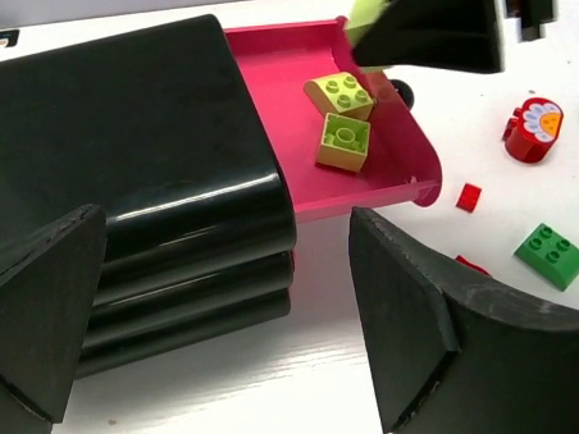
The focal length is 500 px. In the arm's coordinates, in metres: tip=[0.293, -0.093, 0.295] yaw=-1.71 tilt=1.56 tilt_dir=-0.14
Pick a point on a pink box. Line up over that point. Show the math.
Pink box: pixel (279, 56)
Going straight down, the gripper lands at: (242, 424)
Gap right in the image ≈ 0.032 m
Gap up in the image ≈ 0.243 m
Image right, in the arm's axes = (cos(yaw), sin(yaw)) = (cos(-1.71), sin(-1.71)) = (-0.139, -0.990)
Image up, in the arm's axes = (-sin(yaw), cos(yaw)) = (0.990, -0.139)
Move = gap right × image right + gap up × image up = 0.032 × (-0.139, -0.990) + 0.243 × (0.990, -0.139) = (0.236, -0.065) m
Target = tip + move = (0.293, -0.093) + (0.236, -0.065) = (0.529, -0.158) m
Length of the move = √(0.236² + (-0.065)²) = 0.245 m
Lined up before moving (within 0.02 m)? 0.245 ≥ 0.02, so no
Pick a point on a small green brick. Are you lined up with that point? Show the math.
Small green brick: pixel (550, 252)
Going straight down, the gripper lands at: (242, 424)
Gap right in the image ≈ 0.259 m
Gap up in the image ≈ 0.124 m
Image right, in the arm's axes = (cos(yaw), sin(yaw)) = (cos(-1.71), sin(-1.71)) = (-0.139, -0.990)
Image up, in the arm's axes = (-sin(yaw), cos(yaw)) = (0.990, -0.139)
Move = gap right × image right + gap up × image up = 0.259 × (-0.139, -0.990) + 0.124 × (0.990, -0.139) = (0.087, -0.274) m
Target = tip + move = (0.293, -0.093) + (0.087, -0.274) = (0.380, -0.367) m
Length of the move = √(0.087² + (-0.274)²) = 0.287 m
Lined up (within 0.02 m)? 0.287 ≥ 0.02, so no
